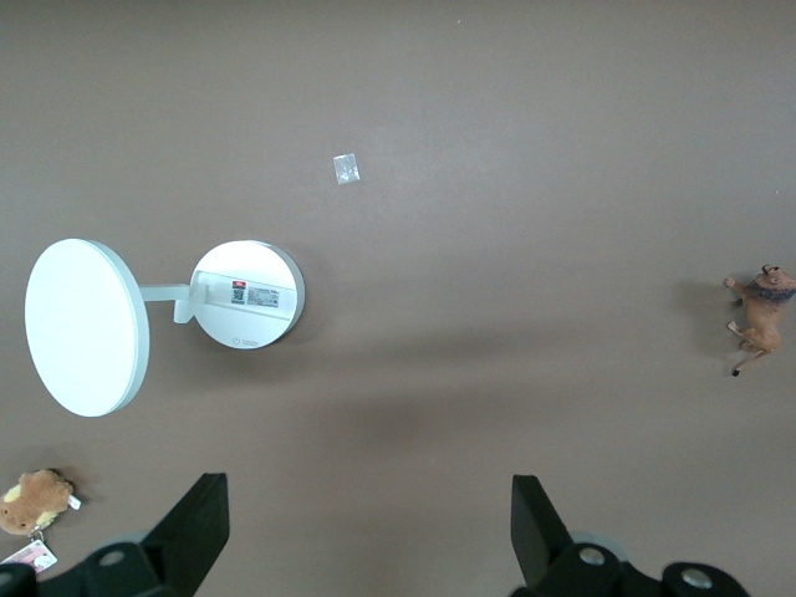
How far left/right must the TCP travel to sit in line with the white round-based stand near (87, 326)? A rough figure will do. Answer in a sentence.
Relative to the jaws, the side-to-side position of the white round-based stand near (87, 326) is 19 centimetres to the left.
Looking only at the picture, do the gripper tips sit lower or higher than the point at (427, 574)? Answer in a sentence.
In the picture, the gripper tips appear higher than the point at (427, 574).
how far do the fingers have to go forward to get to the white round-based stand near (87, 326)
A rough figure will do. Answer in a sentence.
The forward offset of the white round-based stand near (87, 326) from the gripper's fingertips along the approach axis is 15 centimetres.
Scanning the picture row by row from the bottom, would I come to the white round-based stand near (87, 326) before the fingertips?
No.
